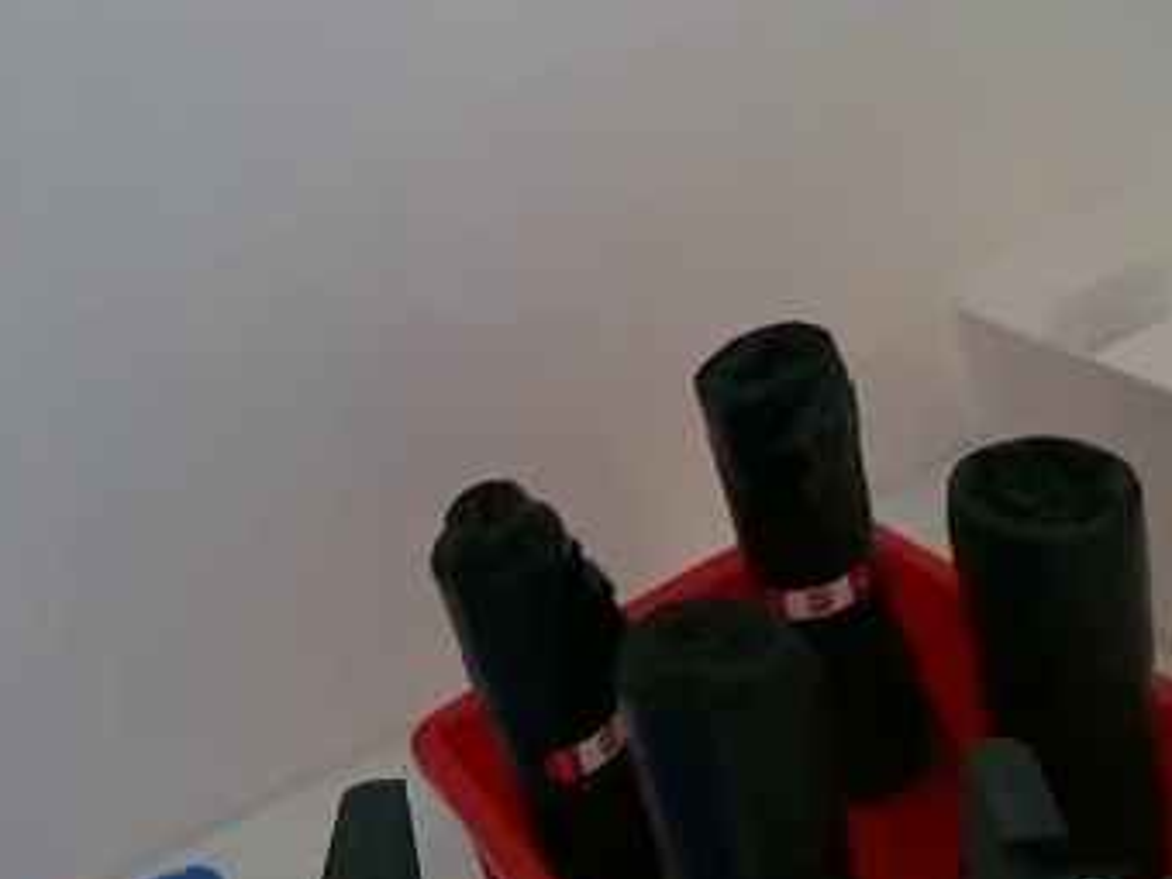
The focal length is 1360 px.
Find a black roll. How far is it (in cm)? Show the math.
Location: (746, 801)
Edges: (667, 868), (846, 831)
Span in pixels = sqrt((846 - 667)^2 + (868 - 831)^2) = 183 px
Real span ≈ 3.9 cm
Depth = focal length * real span / span in pixels = 1360 * 3.9 / 183 = 29.0 cm
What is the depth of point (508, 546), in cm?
34.6
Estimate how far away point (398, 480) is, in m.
0.52
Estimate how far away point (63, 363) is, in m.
0.45
